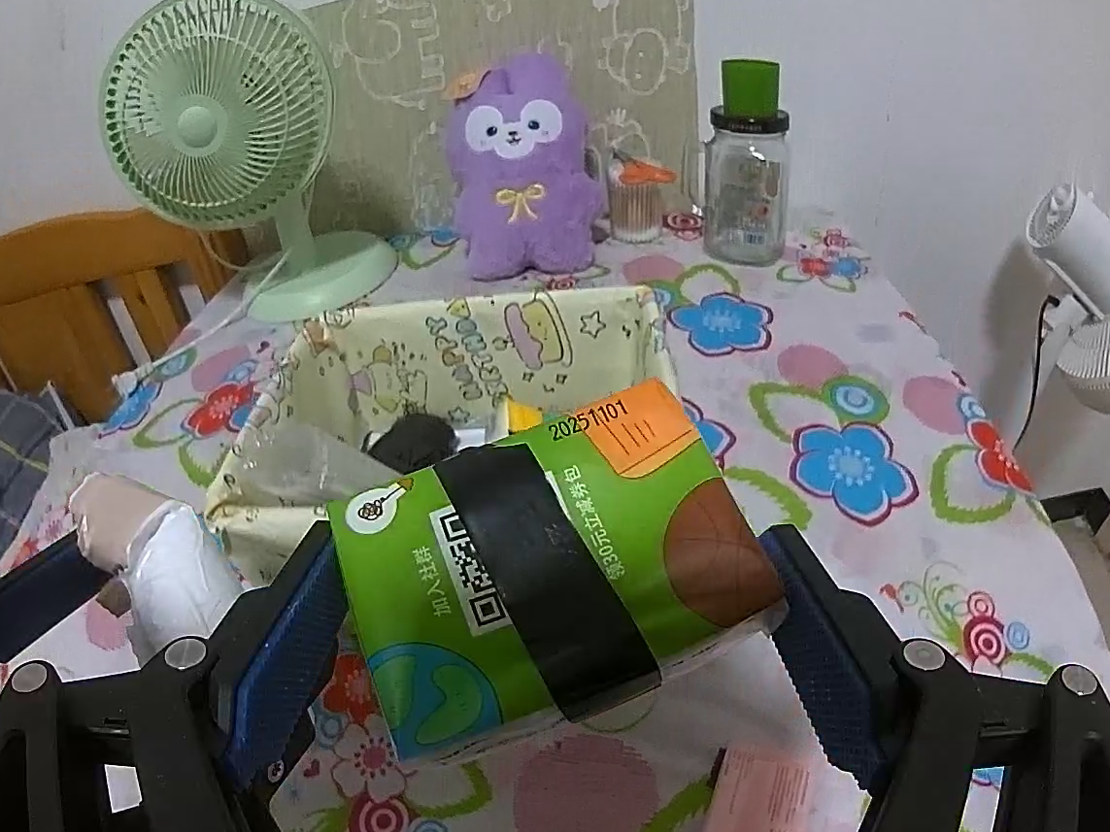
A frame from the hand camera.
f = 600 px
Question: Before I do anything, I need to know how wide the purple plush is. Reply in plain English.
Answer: Around 4.9 in across.

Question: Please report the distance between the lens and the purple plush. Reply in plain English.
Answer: Looks like 20.4 in.

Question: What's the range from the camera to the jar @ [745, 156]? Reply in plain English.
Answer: Roughly 18.8 in.

